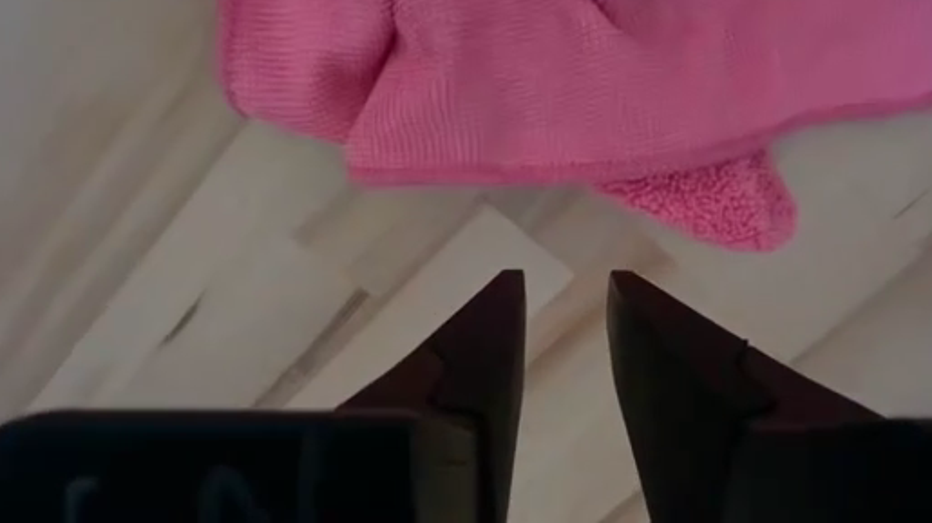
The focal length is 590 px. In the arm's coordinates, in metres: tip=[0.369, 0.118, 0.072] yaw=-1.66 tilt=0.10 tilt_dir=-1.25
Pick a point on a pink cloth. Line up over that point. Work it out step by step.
Pink cloth: at (505, 26)
Where the gripper would land: (528, 184)
Offset right in the image: about -0.008 m
Offset up in the image: about 0.049 m
Image right, in the arm's axes = (cos(yaw), sin(yaw)) = (cos(-1.66), sin(-1.66)) = (-0.089, -0.996)
Image up, in the arm's axes = (-sin(yaw), cos(yaw)) = (0.996, -0.089)
Move = offset right * image right + offset up * image up = -0.008 * (-0.089, -0.996) + 0.049 * (0.996, -0.089) = (0.050, 0.004) m
Goal = tip + move = (0.369, 0.118) + (0.050, 0.004) = (0.419, 0.122) m
Length of the move = sqrt(0.050^2 + 0.004^2) = 0.050 m
Lined up before the move (within 0.02 m)? 0.050 >= 0.02, so no
